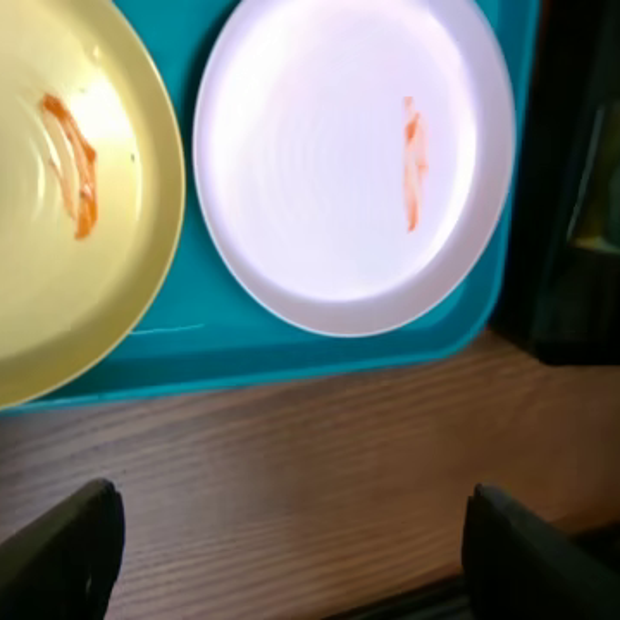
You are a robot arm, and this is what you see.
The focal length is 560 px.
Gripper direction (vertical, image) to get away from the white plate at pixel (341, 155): down.
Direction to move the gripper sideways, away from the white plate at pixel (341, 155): left.
